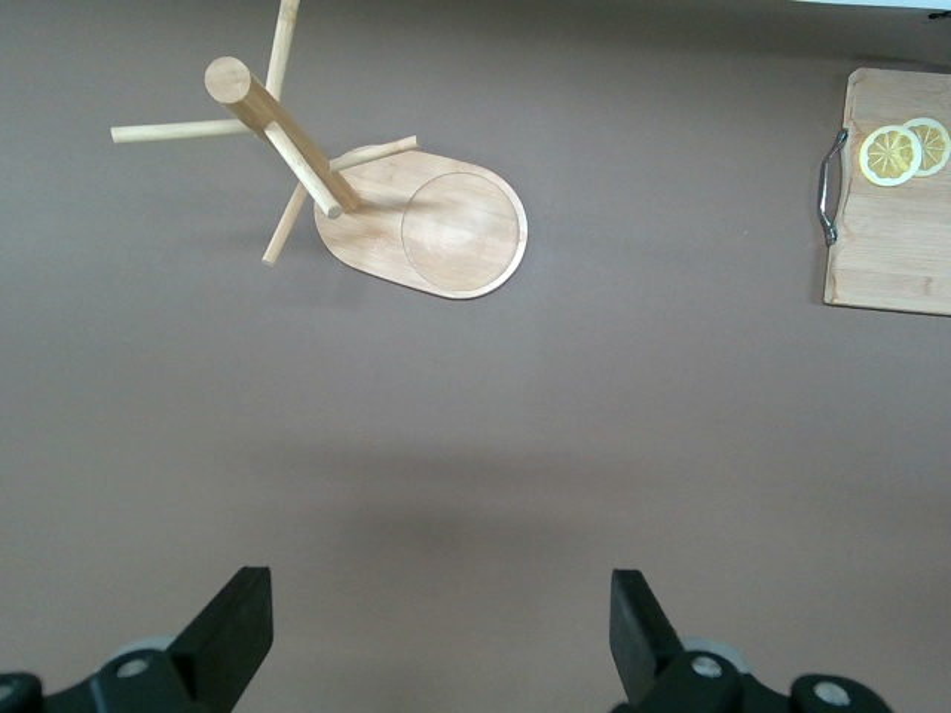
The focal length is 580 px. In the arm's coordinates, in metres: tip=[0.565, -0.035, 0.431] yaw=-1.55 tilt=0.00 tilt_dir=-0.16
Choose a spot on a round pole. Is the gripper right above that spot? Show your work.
Round pole: pixel (275, 131)
Where the gripper would land: (470, 386)
Offset right in the picture ~ -0.105 m
Offset up in the picture ~ 0.184 m
Picture right, in the arm's axes = (cos(yaw), sin(yaw)) = (cos(-1.55), sin(-1.55)) = (0.021, -1.000)
Picture up, in the arm's axes = (-sin(yaw), cos(yaw)) = (1.000, 0.021)
Move = offset right * picture right + offset up * picture up = -0.105 * (0.021, -1.000) + 0.184 * (1.000, 0.021) = (0.182, 0.109) m
Goal = tip + move = (0.565, -0.035) + (0.182, 0.109) = (0.747, 0.074) m
Distance to move = sqrt(0.182**2 + 0.109**2) = 0.212 m
Lined up (within 0.02 m)? 0.212 >= 0.02, so no
